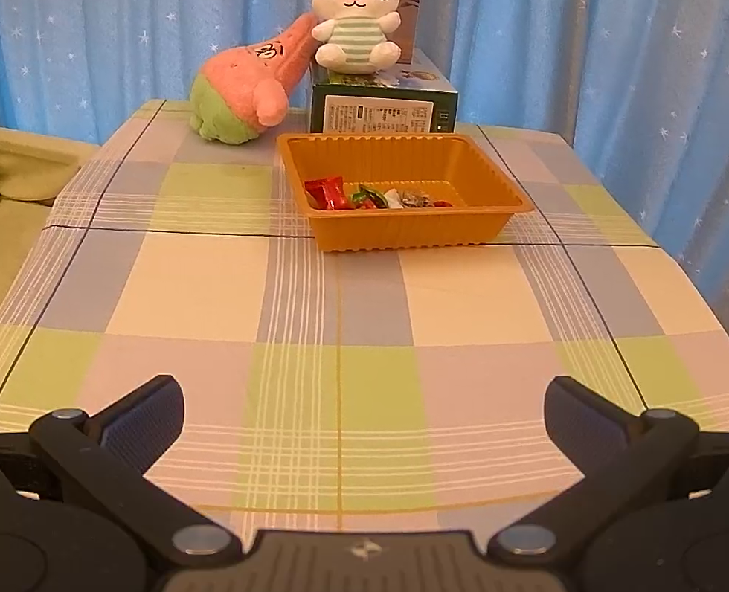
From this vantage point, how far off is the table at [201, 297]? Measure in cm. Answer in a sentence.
It's 55.1 centimeters away.
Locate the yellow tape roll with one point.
This photo doesn't show any yellow tape roll.
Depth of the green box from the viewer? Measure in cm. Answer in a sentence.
The camera is 74.7 centimeters from the green box.
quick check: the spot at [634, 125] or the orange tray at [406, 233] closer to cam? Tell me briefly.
The orange tray at [406, 233], it seems.
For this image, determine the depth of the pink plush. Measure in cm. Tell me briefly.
Around 76.4 centimeters.
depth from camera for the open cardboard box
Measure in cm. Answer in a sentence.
I can't answer that: there isn't an open cardboard box in the photo.
